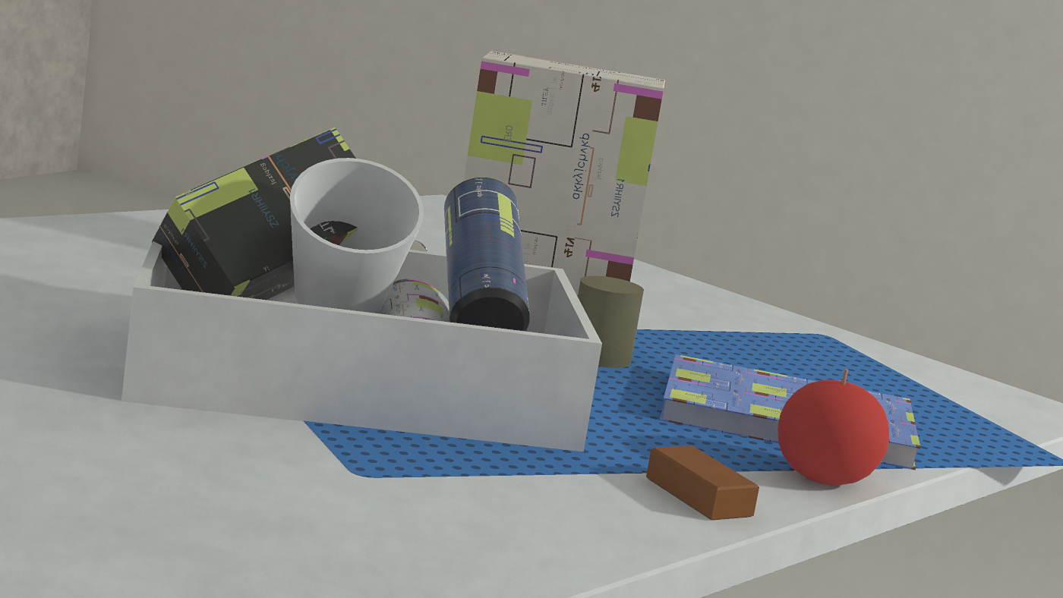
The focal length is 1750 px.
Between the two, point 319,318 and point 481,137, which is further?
point 481,137

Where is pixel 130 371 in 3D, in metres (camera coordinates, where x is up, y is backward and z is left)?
(-0.046, -1.108, 0.254)

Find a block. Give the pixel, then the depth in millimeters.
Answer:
[702, 483], 1074 millimeters

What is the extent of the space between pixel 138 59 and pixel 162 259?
4366 millimetres

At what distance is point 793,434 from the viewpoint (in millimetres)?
1148

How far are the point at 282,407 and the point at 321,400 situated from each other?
2.5cm

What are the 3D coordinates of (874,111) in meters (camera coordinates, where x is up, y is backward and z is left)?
(0.472, -4.415, -0.864)

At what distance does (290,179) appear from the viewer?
1.205 meters

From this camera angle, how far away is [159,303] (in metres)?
1.098

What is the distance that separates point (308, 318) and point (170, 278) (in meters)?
0.220

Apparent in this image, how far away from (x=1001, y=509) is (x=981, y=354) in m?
0.726

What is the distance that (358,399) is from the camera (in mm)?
1129

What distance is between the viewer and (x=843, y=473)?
1.143 metres

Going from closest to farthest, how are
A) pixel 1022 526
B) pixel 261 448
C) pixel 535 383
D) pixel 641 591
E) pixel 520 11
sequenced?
pixel 641 591, pixel 261 448, pixel 535 383, pixel 1022 526, pixel 520 11

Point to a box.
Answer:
[568,158]

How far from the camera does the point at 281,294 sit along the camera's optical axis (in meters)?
1.303

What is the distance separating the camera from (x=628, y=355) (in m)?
1.369

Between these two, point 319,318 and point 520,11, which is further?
point 520,11

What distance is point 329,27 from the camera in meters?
5.096
